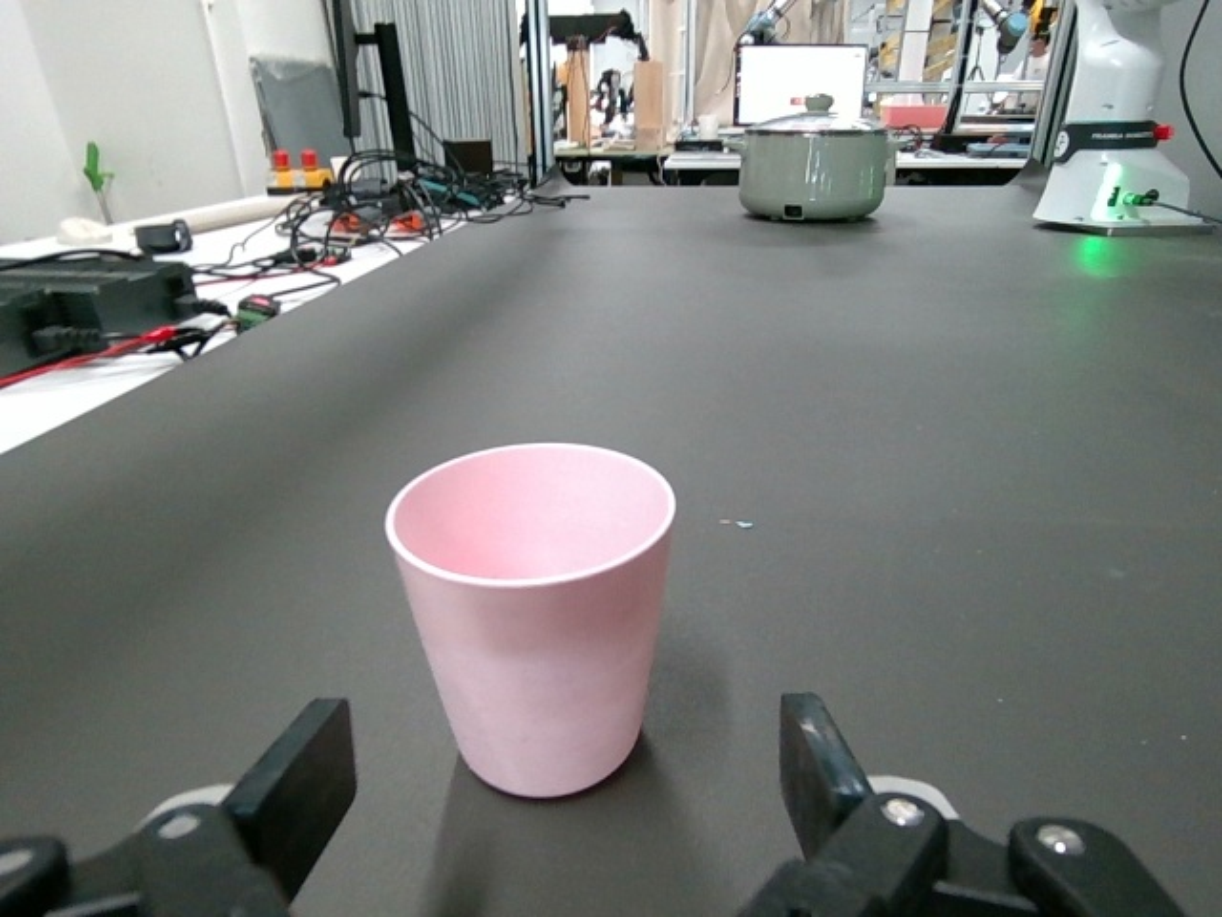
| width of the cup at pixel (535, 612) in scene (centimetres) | 6.5 |
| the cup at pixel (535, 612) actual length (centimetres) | 9.9 |
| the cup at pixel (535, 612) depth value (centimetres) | 16.6 |
